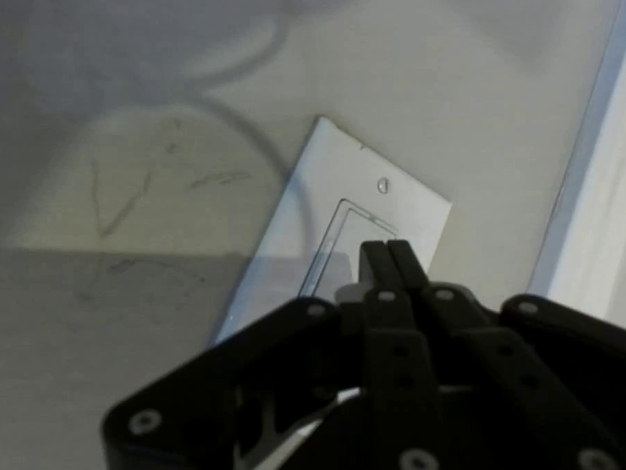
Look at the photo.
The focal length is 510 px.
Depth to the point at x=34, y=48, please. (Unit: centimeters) Approximately 17.3 cm
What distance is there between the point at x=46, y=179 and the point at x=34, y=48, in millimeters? Approximately 46 mm
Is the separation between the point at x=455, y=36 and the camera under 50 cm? Yes
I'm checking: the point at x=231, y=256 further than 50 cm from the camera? No
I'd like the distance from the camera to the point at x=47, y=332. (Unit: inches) Approximately 6.8 in
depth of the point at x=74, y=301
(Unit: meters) Approximately 0.177 m
